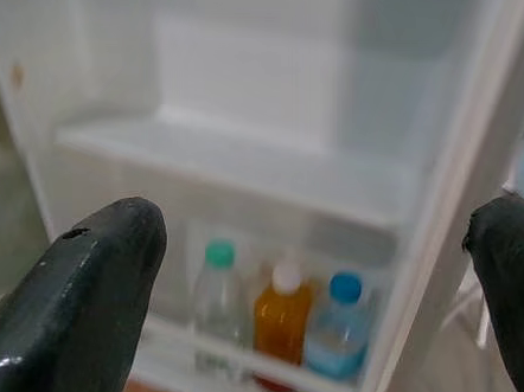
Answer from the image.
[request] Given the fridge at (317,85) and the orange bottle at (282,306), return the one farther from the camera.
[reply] the orange bottle
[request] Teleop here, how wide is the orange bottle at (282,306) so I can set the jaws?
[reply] about 5.7 centimeters
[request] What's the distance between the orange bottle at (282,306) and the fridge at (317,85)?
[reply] about 22.9 centimeters
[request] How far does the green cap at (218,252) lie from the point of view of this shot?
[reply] about 47.7 centimeters
